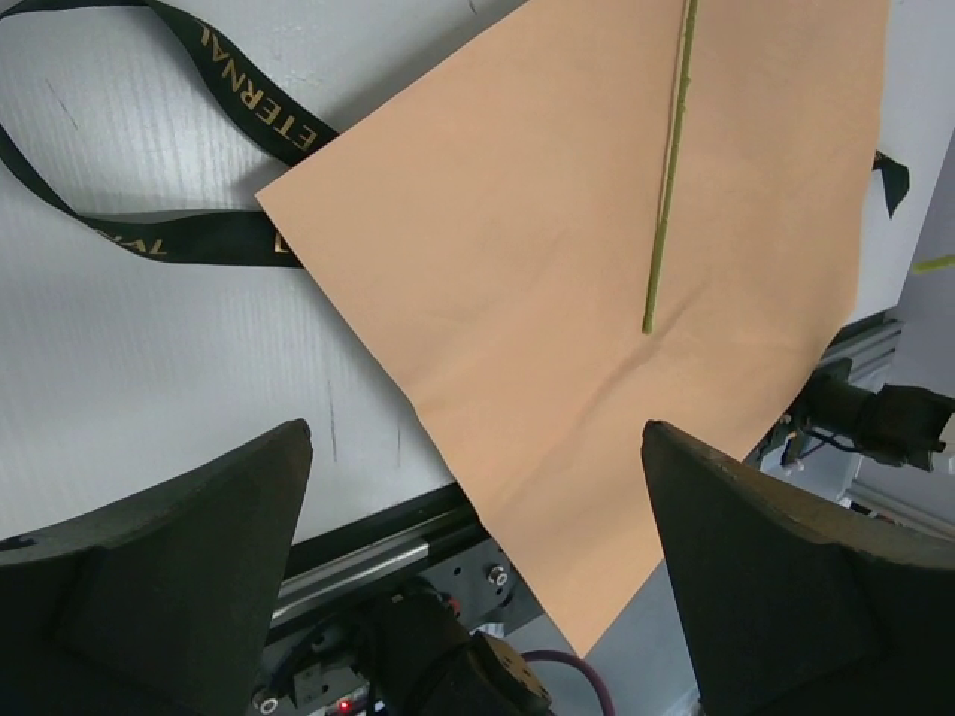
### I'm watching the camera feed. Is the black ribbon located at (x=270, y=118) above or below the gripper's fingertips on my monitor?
Above

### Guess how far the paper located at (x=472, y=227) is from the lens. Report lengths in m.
0.312 metres

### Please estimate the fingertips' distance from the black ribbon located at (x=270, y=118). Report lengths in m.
0.168 metres

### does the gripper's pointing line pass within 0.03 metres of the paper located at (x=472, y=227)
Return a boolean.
False

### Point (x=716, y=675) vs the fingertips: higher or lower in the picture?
Lower

